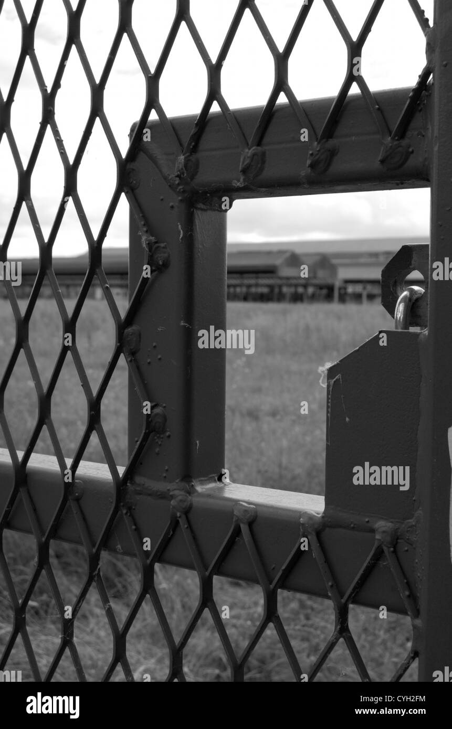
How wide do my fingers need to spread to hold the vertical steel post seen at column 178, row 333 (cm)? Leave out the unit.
4.9
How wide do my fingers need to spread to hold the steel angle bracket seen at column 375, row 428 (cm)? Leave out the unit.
4.6
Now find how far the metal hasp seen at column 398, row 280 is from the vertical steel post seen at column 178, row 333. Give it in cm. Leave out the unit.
12.8
